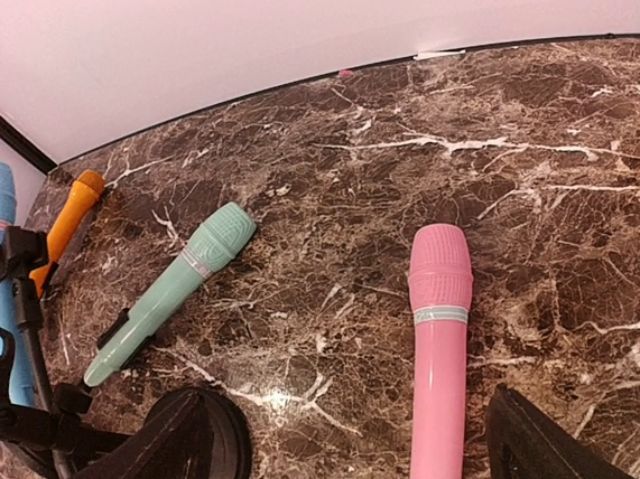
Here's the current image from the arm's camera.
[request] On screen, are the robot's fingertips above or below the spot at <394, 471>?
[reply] The robot's fingertips appear above the spot at <394, 471> in the image.
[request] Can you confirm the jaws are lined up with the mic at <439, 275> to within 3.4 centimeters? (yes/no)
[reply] No.
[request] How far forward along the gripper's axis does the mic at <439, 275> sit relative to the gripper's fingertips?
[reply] About 14.0 centimeters along the axis.
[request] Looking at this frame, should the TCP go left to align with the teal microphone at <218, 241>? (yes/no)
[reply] Yes.
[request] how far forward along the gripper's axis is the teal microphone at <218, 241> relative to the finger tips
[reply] Still 22.6 centimeters.
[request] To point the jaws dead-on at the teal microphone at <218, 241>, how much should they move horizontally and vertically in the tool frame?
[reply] It's 11.7 centimeters to the left and 7.1 centimeters down in the gripper's frame.
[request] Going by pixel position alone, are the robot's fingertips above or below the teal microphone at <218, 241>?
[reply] The robot's fingertips appear below the teal microphone at <218, 241> in the camera image.
